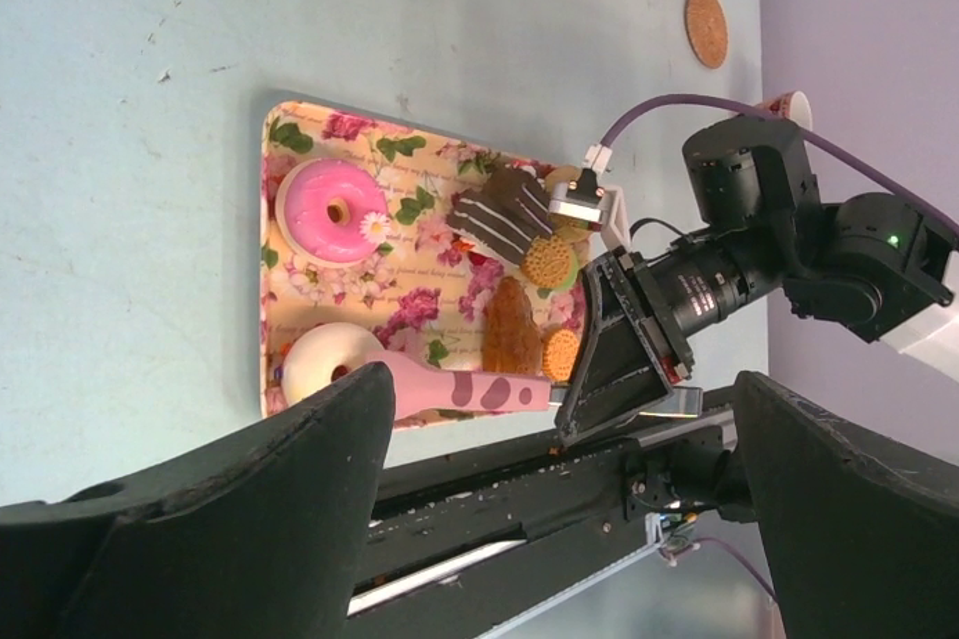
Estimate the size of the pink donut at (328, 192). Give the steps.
True span: about 6.4 cm
Edges: (315, 261), (344, 161)
Span in pixels = sqrt((344 - 315)^2 + (261 - 161)^2) = 104 px
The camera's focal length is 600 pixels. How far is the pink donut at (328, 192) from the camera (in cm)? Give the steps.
Distance from the camera = focal length * true span / span in pixels = 600 * 6.4 / 104 = 36.9 cm
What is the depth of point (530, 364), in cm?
49.3
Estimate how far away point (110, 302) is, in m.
0.309
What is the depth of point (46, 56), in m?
0.291
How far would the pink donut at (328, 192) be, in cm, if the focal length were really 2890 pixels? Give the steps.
Distance from the camera = focal length * true span / span in pixels = 2890 * 6.4 / 104 = 177.8 cm
